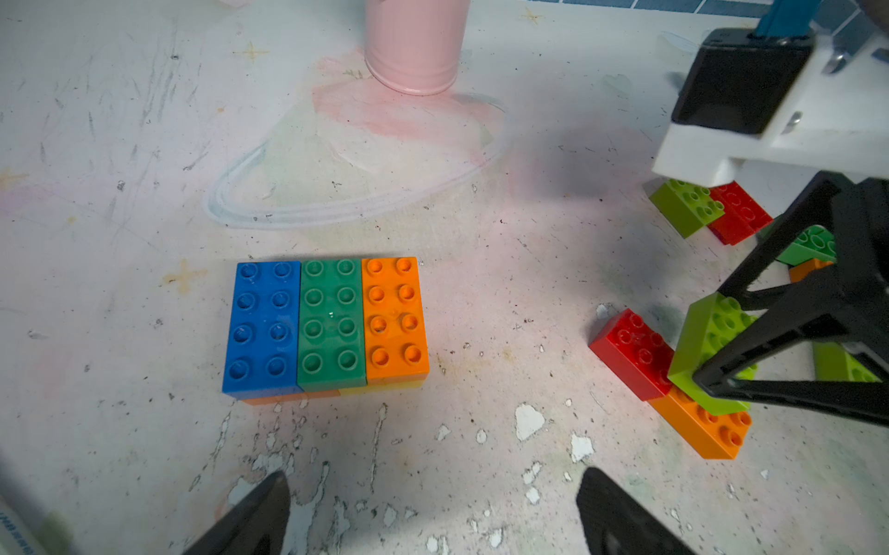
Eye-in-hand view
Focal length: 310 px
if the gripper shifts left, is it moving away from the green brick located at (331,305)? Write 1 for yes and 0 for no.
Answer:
0
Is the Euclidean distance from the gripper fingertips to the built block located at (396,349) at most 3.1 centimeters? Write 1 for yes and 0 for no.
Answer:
0
